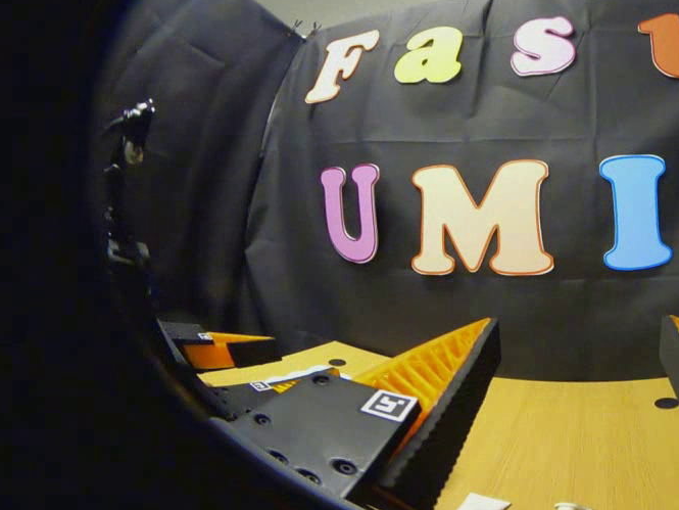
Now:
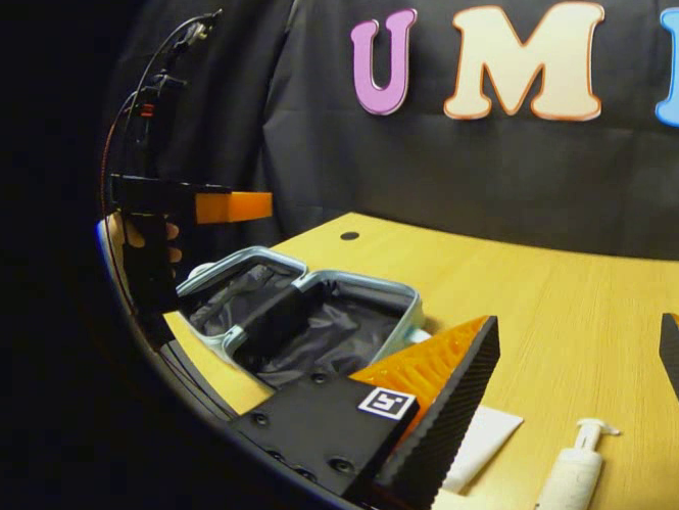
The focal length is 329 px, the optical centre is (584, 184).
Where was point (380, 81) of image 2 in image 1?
[352, 231]
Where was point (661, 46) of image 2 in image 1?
[602, 197]
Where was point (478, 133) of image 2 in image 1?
[445, 287]
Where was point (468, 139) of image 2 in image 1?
[436, 292]
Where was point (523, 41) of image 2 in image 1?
[477, 202]
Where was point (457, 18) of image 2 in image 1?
[417, 177]
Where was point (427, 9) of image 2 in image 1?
[388, 163]
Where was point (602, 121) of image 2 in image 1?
[556, 273]
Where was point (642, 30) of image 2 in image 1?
[584, 181]
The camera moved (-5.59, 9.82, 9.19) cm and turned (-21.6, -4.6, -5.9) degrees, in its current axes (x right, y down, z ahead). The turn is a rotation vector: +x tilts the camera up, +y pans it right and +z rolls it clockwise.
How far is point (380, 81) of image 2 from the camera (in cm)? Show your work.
Match in image 1: (352, 231)
Lens distortion: too large to triangulate
Estimated depth ≈ 76.5 cm
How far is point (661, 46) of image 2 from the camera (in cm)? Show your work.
Match in image 1: (602, 197)
Lens distortion: too large to triangulate
Estimated depth ≈ 71.9 cm
